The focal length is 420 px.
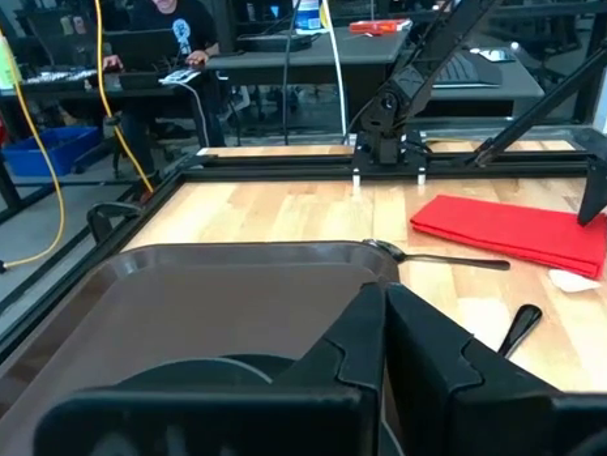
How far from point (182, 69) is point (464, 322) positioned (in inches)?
79.14

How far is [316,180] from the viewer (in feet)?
2.455

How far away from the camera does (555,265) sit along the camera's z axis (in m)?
0.467

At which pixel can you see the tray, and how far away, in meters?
(214,286), 0.507 meters

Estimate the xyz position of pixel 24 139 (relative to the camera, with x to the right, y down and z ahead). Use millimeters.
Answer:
(-2031, -647, 3226)

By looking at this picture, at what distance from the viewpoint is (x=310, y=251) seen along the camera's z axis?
0.527 m

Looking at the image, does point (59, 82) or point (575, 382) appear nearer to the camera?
point (575, 382)

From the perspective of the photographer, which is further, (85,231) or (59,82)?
(85,231)

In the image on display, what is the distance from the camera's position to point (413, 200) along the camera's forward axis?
2.135 ft

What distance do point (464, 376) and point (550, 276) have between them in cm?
47.9

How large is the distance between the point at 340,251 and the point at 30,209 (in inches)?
114.13

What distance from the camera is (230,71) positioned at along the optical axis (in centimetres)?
103.0

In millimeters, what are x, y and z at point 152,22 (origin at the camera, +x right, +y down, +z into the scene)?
(-880, -1197, 2537)

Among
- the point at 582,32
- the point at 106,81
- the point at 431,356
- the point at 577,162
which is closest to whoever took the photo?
the point at 431,356

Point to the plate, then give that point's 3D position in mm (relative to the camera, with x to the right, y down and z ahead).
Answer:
[195,378], at (-72, 101, 289)

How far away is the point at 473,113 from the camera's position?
0.936m

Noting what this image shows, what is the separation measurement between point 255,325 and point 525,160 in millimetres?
550

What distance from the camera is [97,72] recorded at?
203.5 cm

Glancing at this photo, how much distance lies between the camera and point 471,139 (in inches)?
32.10
